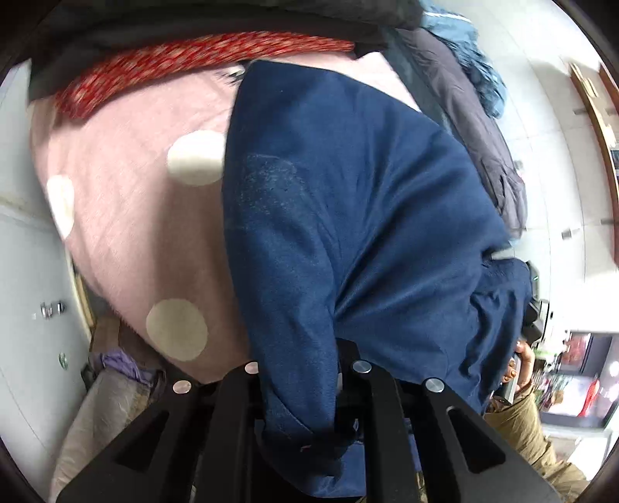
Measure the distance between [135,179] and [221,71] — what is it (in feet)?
0.638

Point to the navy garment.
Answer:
(348, 217)

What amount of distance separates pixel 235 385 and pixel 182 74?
0.360 metres

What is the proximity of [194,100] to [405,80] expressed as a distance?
1.158 meters

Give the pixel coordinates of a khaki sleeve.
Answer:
[522, 430]

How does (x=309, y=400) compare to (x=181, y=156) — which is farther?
(x=181, y=156)

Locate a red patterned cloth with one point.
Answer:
(186, 62)

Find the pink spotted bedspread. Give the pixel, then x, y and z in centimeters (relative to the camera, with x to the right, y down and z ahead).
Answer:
(128,217), at (-19.4, -4.7, 20.1)

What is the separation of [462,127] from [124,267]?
120.9 centimetres

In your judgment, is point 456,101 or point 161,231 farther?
point 456,101

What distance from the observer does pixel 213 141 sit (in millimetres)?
244

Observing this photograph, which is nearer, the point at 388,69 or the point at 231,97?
the point at 231,97

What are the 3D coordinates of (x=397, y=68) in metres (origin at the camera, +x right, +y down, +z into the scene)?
(0.463, -1.001, 0.874)

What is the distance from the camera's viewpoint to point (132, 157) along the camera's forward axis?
0.196 m

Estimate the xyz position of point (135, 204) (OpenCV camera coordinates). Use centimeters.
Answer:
(-18.8, -6.2, 20.4)

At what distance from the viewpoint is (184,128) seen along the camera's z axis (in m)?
0.226

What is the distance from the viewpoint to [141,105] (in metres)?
0.193

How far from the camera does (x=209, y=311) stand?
0.781 ft

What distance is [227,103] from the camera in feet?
0.819

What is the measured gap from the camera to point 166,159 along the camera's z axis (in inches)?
8.66

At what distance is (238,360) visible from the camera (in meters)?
0.250
